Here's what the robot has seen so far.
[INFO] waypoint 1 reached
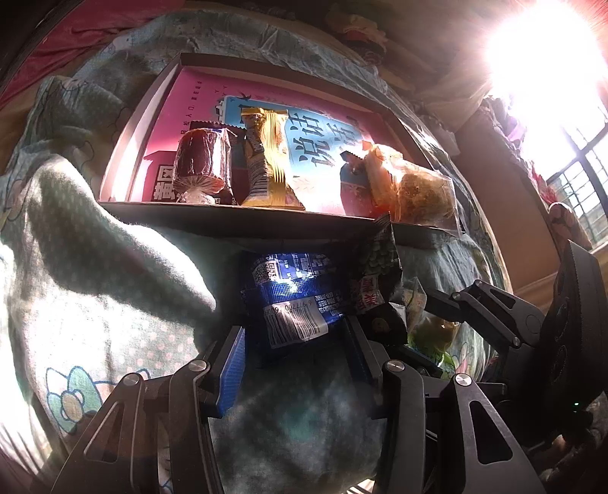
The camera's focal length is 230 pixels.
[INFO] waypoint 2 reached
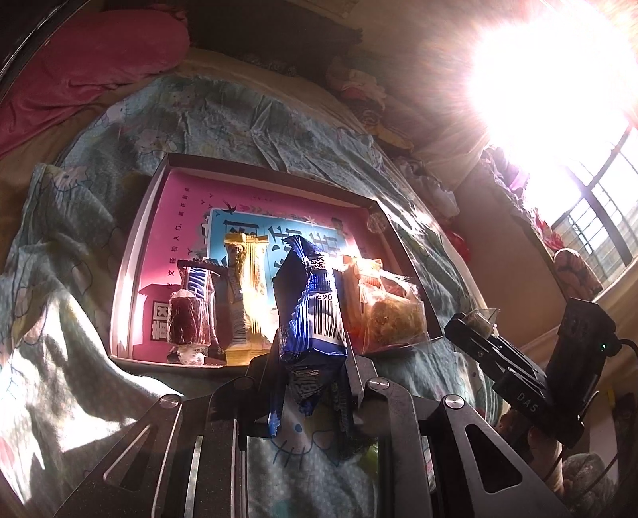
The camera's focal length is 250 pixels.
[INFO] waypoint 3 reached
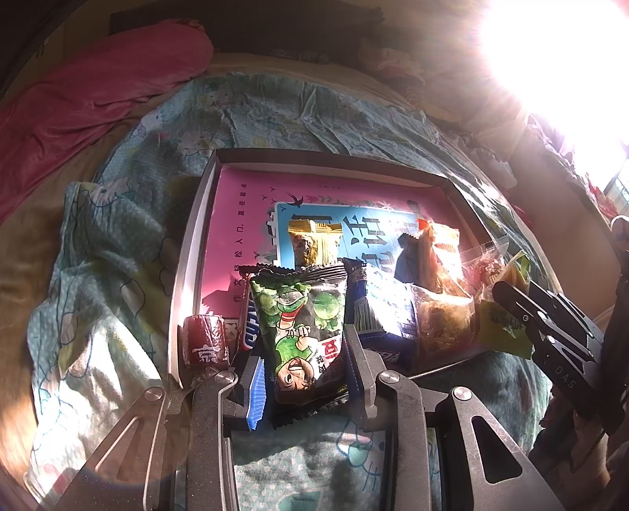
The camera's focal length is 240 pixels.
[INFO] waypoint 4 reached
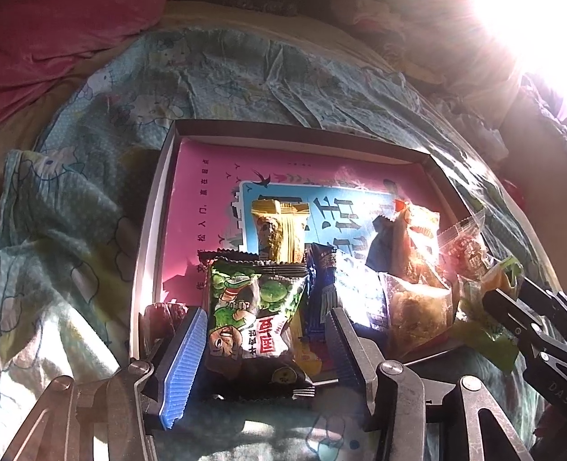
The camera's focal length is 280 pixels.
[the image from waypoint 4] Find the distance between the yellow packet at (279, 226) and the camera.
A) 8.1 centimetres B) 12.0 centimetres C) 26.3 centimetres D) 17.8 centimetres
D)

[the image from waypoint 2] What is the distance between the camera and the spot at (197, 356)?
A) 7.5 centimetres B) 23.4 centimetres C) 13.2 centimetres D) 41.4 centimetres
C)

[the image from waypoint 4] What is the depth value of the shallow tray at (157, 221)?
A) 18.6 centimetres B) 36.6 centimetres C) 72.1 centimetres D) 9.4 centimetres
A)

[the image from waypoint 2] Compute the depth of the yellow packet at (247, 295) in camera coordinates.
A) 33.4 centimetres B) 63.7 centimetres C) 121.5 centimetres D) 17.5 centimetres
D)

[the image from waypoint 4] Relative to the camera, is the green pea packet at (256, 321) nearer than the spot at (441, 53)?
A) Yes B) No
A)

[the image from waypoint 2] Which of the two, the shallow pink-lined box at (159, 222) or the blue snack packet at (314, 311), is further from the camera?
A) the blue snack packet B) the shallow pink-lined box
B)

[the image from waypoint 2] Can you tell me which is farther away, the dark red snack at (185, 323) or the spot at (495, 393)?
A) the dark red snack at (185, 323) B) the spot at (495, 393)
B)

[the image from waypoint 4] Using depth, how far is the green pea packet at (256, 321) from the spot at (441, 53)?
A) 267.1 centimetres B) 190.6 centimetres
B)

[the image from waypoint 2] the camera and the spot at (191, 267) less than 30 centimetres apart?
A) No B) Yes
B)

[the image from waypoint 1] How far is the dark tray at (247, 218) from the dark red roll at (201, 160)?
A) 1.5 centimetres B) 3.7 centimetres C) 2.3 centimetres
B)

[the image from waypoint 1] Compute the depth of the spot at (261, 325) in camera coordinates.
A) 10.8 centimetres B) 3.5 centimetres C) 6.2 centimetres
A)

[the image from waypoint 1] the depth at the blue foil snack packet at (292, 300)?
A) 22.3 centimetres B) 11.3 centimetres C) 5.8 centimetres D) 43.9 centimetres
B)

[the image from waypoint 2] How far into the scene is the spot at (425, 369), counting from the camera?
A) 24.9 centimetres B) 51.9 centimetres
A)

